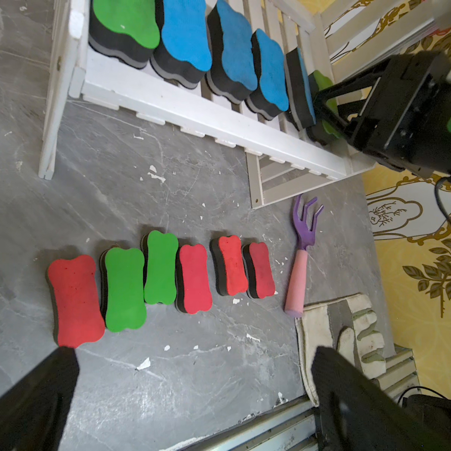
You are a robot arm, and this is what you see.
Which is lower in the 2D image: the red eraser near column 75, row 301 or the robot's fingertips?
The robot's fingertips.
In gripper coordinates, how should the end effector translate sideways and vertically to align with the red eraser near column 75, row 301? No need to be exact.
10 cm to the left, 7 cm down.
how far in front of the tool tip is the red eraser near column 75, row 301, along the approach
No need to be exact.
10 cm.
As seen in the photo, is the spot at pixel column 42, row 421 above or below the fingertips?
Below.
